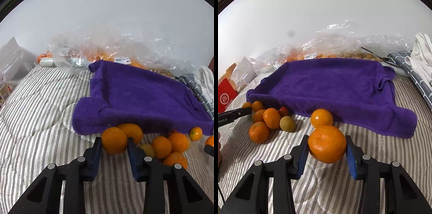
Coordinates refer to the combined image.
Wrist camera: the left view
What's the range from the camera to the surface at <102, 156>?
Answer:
0.121m
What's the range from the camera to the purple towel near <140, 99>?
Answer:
0.221m
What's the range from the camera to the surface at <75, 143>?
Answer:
0.129m
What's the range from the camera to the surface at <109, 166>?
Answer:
0.113m
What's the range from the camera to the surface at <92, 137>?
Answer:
0.140m
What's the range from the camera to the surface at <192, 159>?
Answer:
0.126m
